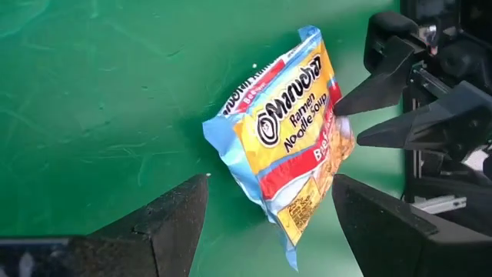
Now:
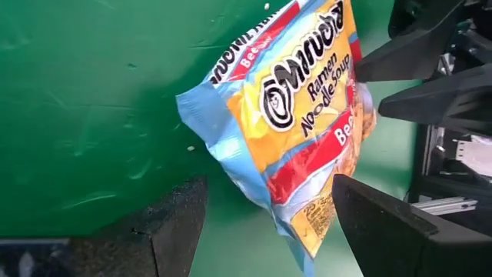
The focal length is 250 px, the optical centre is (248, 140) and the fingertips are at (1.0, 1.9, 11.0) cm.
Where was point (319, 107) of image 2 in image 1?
[301, 131]
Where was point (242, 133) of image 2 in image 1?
[242, 147]
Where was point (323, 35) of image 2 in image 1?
[302, 81]
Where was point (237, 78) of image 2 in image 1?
[241, 110]
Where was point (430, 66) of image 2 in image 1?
[397, 96]
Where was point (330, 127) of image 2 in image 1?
[308, 146]
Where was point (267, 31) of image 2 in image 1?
[262, 79]
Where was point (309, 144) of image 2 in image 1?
[290, 157]
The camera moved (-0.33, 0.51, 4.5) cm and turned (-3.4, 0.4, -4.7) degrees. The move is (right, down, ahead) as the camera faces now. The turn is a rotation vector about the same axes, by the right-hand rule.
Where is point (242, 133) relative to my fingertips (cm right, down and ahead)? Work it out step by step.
Match in image 1: (242, 147)
Lens distortion: too large to triangulate
Depth: about 9.1 cm
Right of the camera = (x - centre x) * depth / focal length = (242 - 248) * 9.1 / 250 = -0.2 cm
Down from the camera = (y - centre y) * depth / focal length = (133 - 140) * 9.1 / 250 = -0.3 cm
Offset = (right, down, depth) - fingertips = (-0.2, -0.3, 9.1) - (1.0, 1.9, 11.0) = (-1.2, -2.2, -1.9) cm
Is that point where the fingertips would close? no
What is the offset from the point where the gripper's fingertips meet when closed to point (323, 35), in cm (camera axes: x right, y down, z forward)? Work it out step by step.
Match in image 1: (302, 81)
Lens distortion: small
Corrected for the turn = (302, 81) rotated by (3.4, -0.4, 4.7) degrees = (306, 70)
Shift in y = 70 - 35 = 35 px
Pixels from centre = 70 - 140 = -70 px
Depth = (focal length * move down - pixels from centre * move ahead) / shift = (250 * 0.51 - (-70) * 4.5) / 35 = (127.5 - (-315)) / 35 = 442.5 / 35 = 12.6 cm
Right of the camera = (x - centre x) * depth / focal length = (323 - 248) * 12.6 / 250 = 3.8 cm
Down from the camera = (y - centre y) * depth / focal length = (35 - 140) * 12.6 / 250 = -5.3 cm
Offset = (right, down, depth) - fingertips = (3.8, -5.3, 12.6) - (1.0, 1.9, 11.0) = (2.8, -7.2, 1.6) cm
Is that point where the fingertips would close? no
